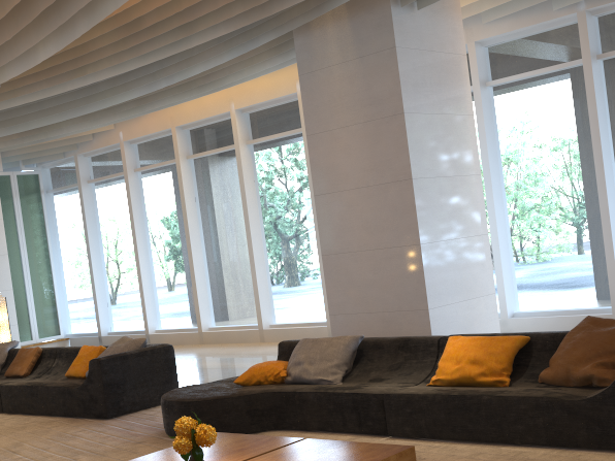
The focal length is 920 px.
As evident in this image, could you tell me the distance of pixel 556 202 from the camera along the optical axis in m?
10.6

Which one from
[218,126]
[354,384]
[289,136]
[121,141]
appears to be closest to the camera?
[354,384]

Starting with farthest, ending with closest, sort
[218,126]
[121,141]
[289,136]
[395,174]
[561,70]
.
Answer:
[121,141]
[218,126]
[289,136]
[561,70]
[395,174]

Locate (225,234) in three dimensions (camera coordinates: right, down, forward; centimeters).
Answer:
(-129, 7, 1434)

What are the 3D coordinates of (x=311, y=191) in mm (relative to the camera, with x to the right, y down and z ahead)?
(49, -543, 12800)

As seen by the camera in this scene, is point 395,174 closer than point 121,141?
Yes

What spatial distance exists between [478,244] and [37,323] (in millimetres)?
10129

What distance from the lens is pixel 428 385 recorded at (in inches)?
249

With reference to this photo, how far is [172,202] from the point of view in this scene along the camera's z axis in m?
15.1

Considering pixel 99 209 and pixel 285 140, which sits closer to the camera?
pixel 285 140

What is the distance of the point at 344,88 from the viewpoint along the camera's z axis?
9.17 meters

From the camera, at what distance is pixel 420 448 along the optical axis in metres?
5.77

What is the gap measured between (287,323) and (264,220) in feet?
5.20

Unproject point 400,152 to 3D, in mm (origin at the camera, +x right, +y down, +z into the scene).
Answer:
(887, -743, 8768)

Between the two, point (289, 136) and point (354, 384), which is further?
point (289, 136)

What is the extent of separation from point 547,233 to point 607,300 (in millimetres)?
1031

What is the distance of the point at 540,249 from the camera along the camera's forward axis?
1081 cm

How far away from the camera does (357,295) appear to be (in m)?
9.24

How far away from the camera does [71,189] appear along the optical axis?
17003 mm

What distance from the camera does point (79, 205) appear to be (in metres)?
16.9

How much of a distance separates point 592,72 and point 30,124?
7607mm

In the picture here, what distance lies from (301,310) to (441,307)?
4771 mm

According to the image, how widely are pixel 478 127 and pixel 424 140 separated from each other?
228 centimetres
